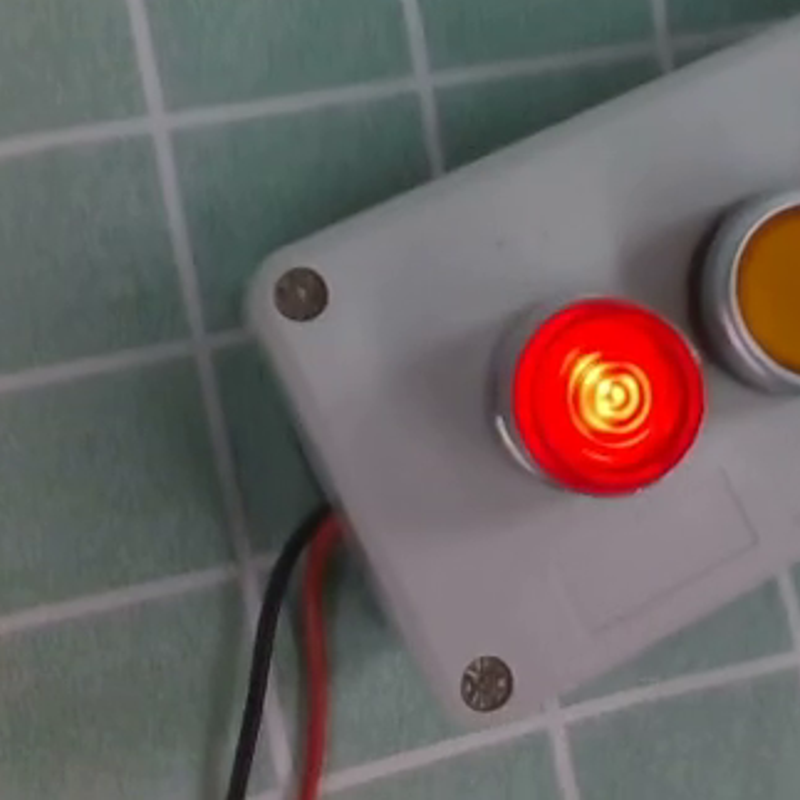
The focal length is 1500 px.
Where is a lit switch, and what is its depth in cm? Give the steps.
Pixel: (600, 392)
Edges: (501, 397), (704, 397)
Size in pixels = 704 - 501 = 203 px
Actual size ≈ 2.5 cm
Distance from the camera = focal length · actual size / size in pixels = 1500 · 2.5 / 203 = 18.5 cm
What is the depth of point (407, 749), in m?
0.256
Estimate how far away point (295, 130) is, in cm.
26.1
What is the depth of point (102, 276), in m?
0.252
